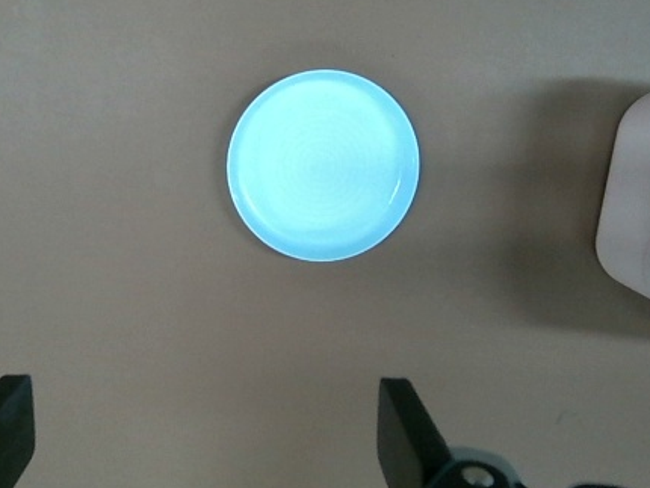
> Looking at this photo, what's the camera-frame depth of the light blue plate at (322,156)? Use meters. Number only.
0.580
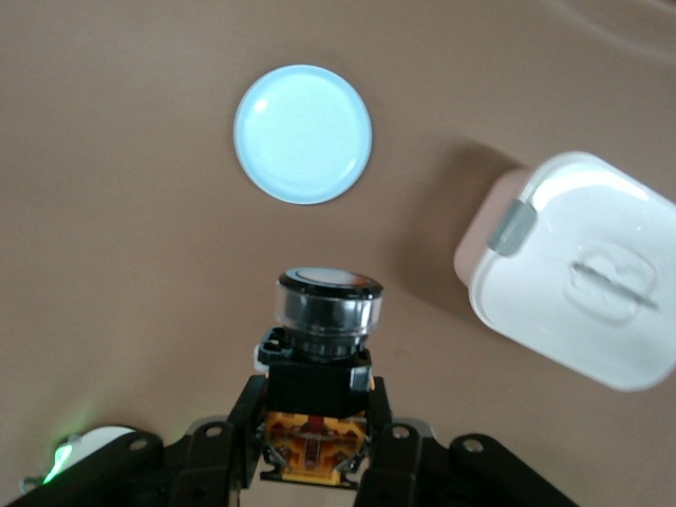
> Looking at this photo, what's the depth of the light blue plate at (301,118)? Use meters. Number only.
0.571
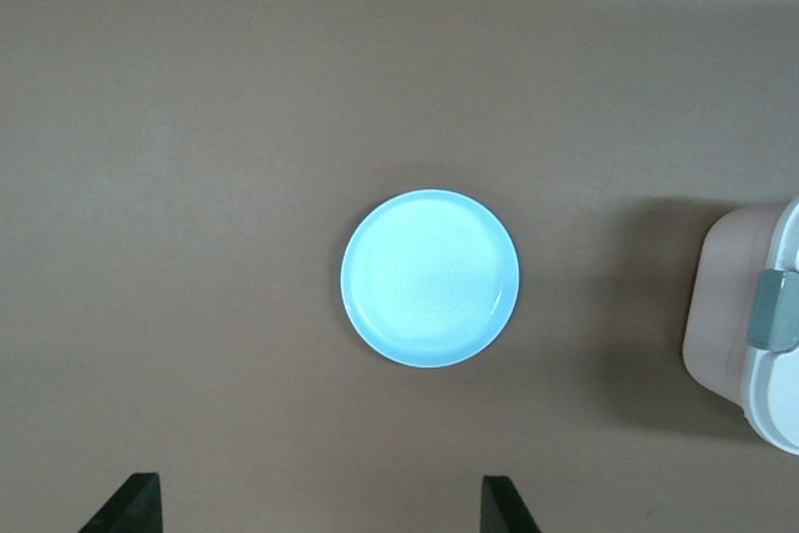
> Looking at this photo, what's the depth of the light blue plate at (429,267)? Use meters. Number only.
0.579
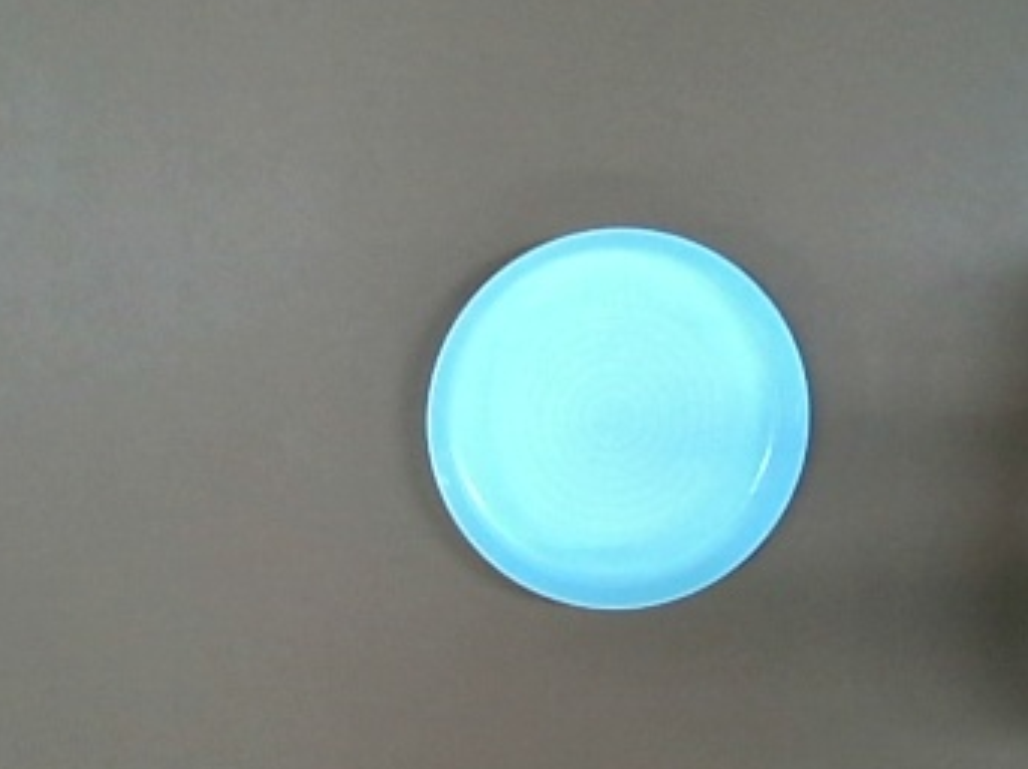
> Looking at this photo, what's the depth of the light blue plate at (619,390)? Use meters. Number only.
0.581
